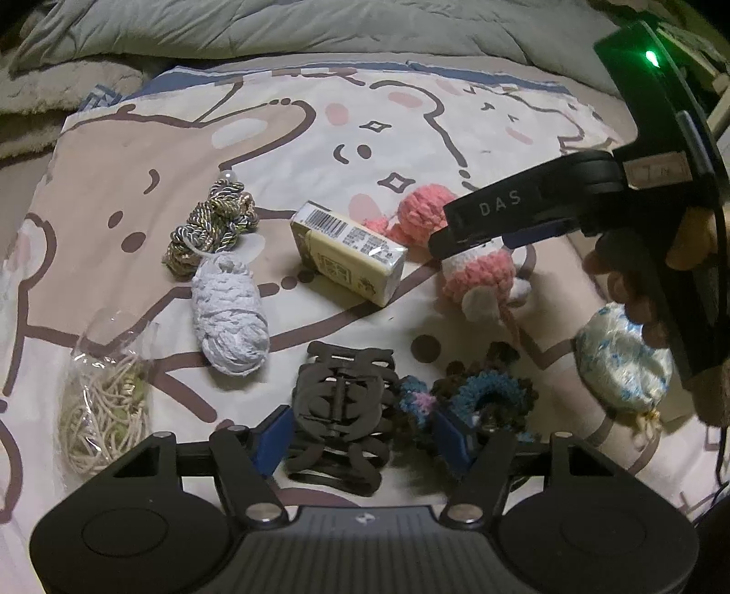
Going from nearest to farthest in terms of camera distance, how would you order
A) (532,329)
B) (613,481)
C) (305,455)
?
(613,481) < (305,455) < (532,329)

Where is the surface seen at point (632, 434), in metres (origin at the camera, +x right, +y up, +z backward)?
(0.229, -0.085, -0.216)

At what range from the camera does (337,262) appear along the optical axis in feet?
0.716

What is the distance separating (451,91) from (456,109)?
6.0cm

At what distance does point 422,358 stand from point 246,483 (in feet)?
0.568

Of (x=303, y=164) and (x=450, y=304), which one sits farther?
(x=303, y=164)

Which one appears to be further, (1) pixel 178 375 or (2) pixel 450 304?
(2) pixel 450 304

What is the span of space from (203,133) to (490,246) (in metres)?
0.336

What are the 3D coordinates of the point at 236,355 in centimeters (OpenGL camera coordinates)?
(-7.3, -1.2, -18.6)

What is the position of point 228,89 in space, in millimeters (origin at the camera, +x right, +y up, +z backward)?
(-181, 327, -341)

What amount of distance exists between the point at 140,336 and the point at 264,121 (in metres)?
0.276

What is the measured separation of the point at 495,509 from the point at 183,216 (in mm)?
310

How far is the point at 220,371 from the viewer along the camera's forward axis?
210mm

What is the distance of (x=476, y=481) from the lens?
0.240 feet

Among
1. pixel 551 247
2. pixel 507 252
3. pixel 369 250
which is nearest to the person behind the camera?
pixel 369 250

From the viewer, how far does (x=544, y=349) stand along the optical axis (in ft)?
0.795

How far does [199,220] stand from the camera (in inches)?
8.92

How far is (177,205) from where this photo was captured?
26.7 centimetres

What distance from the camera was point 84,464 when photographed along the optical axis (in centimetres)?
13.6

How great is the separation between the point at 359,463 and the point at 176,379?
0.133m

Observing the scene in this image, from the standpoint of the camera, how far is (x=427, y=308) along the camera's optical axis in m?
0.247

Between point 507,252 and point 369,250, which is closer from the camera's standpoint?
point 369,250

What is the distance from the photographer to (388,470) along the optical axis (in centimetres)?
19.7
